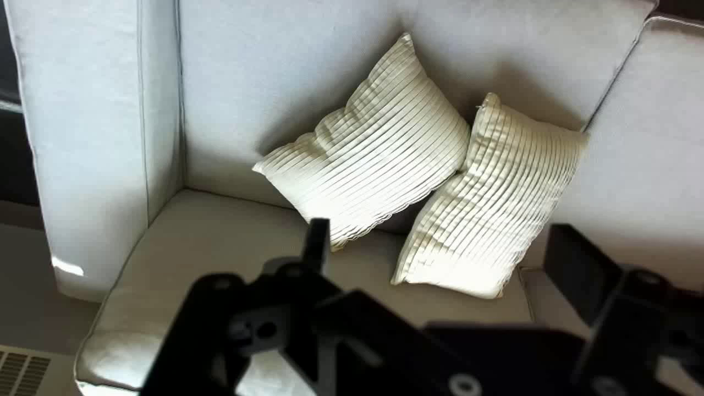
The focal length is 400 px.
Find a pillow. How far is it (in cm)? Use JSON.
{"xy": [382, 152], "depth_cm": 75.9}
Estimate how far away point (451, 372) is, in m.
0.07
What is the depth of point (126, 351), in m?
0.72
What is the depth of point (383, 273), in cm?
93.2
